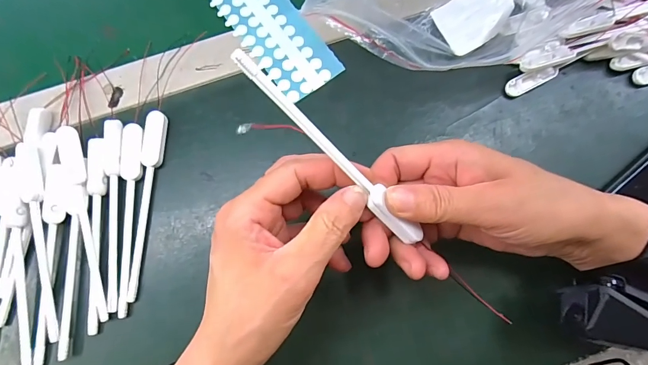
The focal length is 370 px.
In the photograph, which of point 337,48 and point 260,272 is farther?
point 337,48

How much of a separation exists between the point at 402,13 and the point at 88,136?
283 mm

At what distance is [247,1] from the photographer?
0.327 metres

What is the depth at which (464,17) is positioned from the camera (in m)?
0.302

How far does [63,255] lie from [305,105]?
217 millimetres

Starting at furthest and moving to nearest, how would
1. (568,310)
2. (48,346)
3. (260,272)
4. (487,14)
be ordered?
1. (487,14)
2. (48,346)
3. (568,310)
4. (260,272)

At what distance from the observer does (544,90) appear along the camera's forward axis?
1.002 ft

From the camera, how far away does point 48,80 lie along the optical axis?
0.314m

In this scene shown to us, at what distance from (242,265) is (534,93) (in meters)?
0.273

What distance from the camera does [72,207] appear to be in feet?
0.905

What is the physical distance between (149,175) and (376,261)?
0.629ft

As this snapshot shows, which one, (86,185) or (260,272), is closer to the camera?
(260,272)

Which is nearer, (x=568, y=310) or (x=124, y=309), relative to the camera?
(x=568, y=310)

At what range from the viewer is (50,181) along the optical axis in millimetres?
276

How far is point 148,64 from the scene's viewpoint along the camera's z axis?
0.313 m

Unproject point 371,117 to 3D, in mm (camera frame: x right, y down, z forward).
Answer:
(40, -55, 306)

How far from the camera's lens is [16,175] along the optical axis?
273mm

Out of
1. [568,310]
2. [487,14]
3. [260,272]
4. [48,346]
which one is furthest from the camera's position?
[487,14]

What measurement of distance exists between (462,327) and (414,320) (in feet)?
0.123

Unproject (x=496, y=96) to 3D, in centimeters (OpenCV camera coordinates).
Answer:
(14.4, -7.2, 30.5)

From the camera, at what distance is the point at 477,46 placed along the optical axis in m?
0.298

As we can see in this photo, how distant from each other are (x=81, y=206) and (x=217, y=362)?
0.575ft

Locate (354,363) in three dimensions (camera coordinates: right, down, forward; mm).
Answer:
(22, 129, 260)
